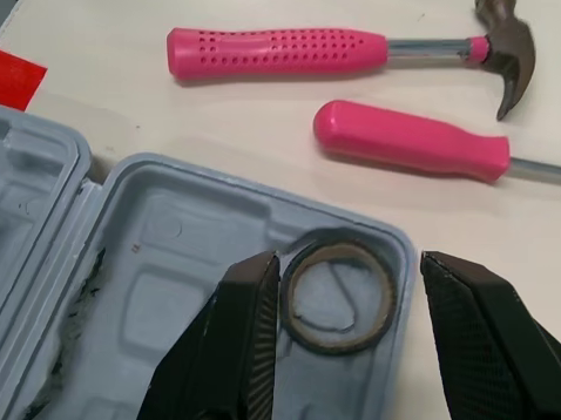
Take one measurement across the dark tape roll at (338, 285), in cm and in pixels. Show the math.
True span: about 4.4 cm
Edge pixels: (338, 235), (338, 354)
Apparent span = 354 - 235 = 119 px
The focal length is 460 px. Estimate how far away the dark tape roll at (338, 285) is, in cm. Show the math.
Distance = focal length * true span / apparent span = 460 * 4.4 / 119 = 17.0 cm
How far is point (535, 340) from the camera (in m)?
0.066
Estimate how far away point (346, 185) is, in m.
0.205
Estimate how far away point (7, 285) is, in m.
0.156
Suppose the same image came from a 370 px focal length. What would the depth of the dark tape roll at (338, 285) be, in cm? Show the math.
Distance = focal length * true span / apparent span = 370 * 4.4 / 119 = 13.7 cm
